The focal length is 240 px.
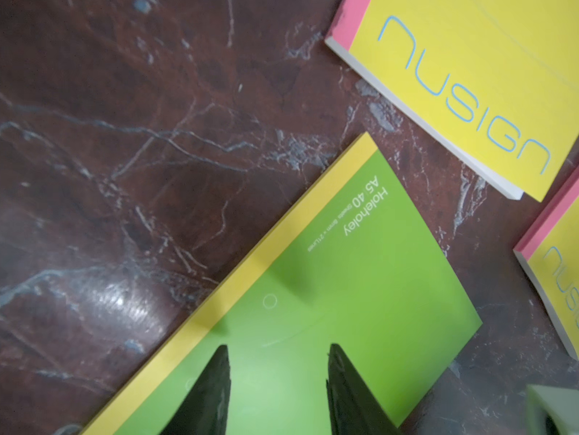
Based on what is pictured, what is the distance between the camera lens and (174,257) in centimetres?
9.8

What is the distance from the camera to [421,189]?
13.6cm

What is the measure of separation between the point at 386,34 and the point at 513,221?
14.4cm

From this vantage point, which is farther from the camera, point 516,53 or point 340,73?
point 516,53

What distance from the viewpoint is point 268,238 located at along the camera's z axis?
11.0cm

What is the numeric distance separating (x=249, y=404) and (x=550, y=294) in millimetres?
221

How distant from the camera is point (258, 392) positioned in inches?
4.84

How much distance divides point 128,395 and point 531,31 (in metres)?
0.253

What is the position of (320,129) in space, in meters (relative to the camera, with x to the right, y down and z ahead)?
(0.013, -0.037, 0.110)

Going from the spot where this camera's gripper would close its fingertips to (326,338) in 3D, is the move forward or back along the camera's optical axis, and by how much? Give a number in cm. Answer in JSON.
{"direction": "forward", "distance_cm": 3.5}

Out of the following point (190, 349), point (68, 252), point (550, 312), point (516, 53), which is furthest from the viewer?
point (550, 312)

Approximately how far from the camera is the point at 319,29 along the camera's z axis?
0.101 metres

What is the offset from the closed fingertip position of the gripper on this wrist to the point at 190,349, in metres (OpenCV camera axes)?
(-0.040, 0.006, 0.012)

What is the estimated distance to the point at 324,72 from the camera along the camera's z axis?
0.105 m

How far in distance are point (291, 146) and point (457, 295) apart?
142mm

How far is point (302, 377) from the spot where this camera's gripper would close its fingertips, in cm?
4.8

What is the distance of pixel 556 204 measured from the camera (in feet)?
0.566

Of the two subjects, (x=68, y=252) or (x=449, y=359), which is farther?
(x=449, y=359)

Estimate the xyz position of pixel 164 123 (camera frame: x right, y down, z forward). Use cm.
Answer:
(-4.7, -3.3, 8.9)

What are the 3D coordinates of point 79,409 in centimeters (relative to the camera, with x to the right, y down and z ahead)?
(-8.8, 7.5, 9.7)

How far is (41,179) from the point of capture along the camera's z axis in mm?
79

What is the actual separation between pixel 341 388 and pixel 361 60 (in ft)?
0.376

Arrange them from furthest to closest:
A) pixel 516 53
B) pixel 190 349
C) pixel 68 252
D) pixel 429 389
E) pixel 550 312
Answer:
pixel 550 312 > pixel 429 389 > pixel 516 53 > pixel 190 349 > pixel 68 252

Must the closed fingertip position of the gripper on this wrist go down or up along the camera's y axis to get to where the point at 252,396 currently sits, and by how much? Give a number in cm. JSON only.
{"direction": "down", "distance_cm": 3.5}

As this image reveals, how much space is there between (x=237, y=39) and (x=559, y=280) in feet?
0.843

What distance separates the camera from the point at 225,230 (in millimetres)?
103

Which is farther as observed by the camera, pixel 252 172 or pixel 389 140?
pixel 389 140
